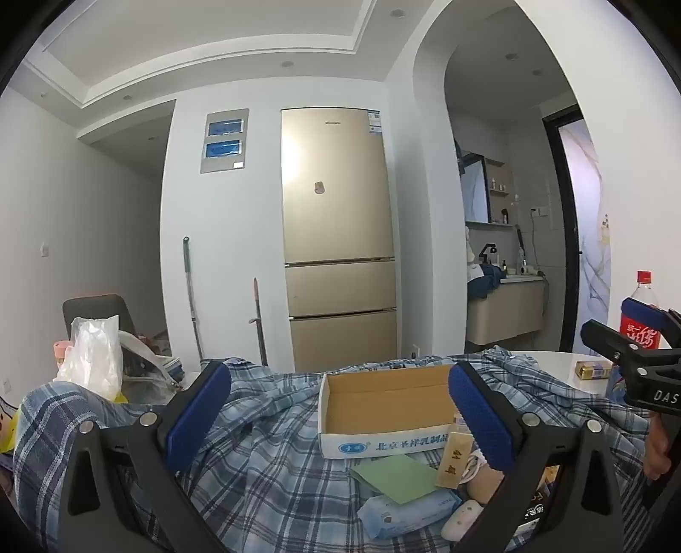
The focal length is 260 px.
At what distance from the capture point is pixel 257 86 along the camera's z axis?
4.968 ft

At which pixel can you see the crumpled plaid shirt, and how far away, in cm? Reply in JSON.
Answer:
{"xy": [264, 459], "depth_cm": 24.3}

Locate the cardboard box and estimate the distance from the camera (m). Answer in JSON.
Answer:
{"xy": [385, 408], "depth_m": 0.377}

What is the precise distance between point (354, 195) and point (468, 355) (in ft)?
3.115

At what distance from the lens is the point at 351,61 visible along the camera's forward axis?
141.3 cm

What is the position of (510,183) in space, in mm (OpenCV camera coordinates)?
(1549, -949, 1887)

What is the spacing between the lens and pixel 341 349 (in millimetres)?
1253

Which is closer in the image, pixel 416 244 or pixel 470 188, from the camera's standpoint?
pixel 416 244

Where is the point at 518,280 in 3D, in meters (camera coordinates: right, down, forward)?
(1.182, -0.039, 1.454)

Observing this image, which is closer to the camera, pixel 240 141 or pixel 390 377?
pixel 390 377

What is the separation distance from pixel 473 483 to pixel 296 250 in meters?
1.120

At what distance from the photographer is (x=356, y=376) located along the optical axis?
0.437 meters

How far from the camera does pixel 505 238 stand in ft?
6.337

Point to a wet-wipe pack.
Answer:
[408,513]

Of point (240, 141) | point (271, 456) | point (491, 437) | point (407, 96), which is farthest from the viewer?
point (240, 141)

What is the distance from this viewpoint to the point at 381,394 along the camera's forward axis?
423 mm

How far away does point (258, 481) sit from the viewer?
0.199 metres

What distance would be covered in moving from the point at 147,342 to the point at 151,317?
0.672 meters

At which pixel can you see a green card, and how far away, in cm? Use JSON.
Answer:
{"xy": [393, 476], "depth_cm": 20.8}

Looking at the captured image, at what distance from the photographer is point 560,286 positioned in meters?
1.533

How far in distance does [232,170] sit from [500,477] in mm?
1930
